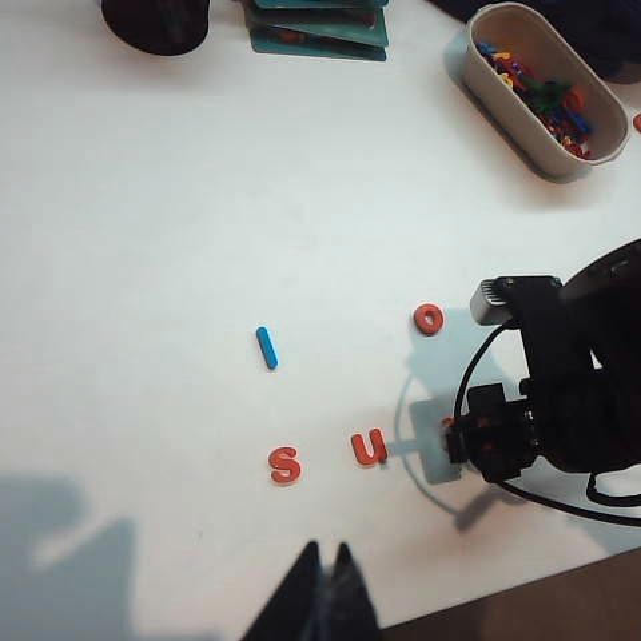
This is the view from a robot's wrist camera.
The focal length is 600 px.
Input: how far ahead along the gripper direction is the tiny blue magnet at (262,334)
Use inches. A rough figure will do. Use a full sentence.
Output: Counting only the direction the gripper points, the tiny blue magnet at (262,334) is ahead of the jaw tips by 12 inches.
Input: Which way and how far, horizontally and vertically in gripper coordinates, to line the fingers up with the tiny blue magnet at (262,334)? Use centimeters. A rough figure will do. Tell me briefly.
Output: Go 8 centimeters left and 14 centimeters down.
